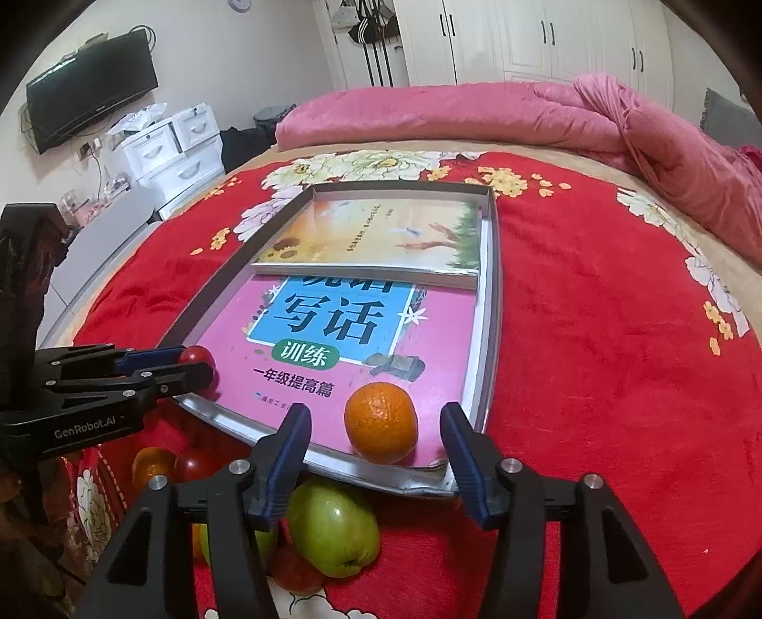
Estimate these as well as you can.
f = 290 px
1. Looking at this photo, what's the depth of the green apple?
~10 centimetres.
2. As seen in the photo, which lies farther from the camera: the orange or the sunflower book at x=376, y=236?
The sunflower book.
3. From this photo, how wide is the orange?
~3 centimetres.
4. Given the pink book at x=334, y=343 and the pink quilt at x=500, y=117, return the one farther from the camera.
The pink quilt.
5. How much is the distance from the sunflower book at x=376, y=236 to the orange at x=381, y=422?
~19 centimetres.
